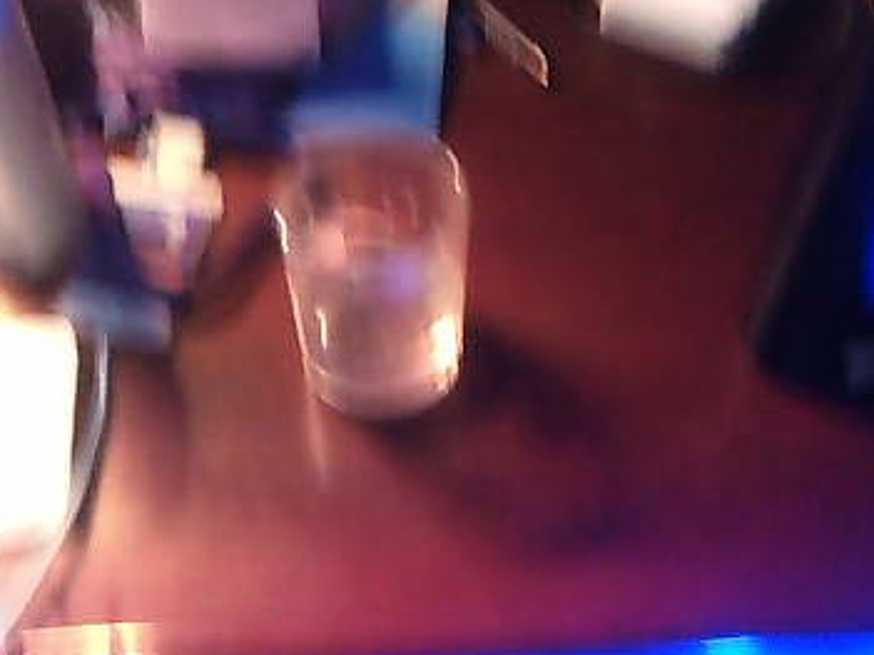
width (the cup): 2.9 inches
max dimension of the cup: 4.8 inches
